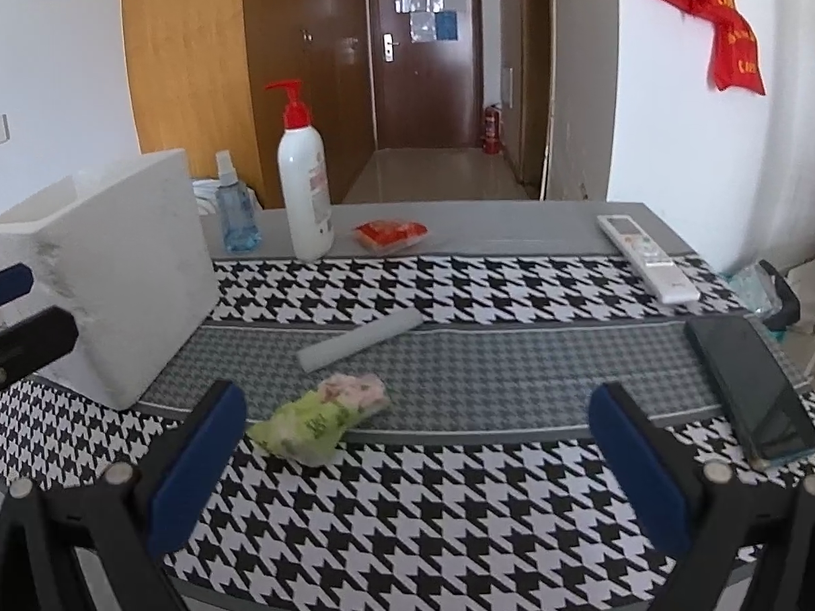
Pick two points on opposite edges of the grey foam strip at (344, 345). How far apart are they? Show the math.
Physical span ≈ 10.9 cm
Opposite edges: (299, 363), (422, 315)
Span in pixels = √((422 − 299)² + (363 − 315)²) = 132 px
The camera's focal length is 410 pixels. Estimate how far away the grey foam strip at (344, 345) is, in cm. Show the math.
Distance from the camera = focal length × physical span / span in pixels = 410 × 10.9 / 132 = 33.9 cm
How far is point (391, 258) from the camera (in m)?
0.452
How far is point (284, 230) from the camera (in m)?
0.536
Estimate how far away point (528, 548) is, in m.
0.173
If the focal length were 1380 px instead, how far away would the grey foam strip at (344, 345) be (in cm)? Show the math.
Distance from the camera = focal length × physical span / span in pixels = 1380 × 10.9 / 132 = 114.0 cm
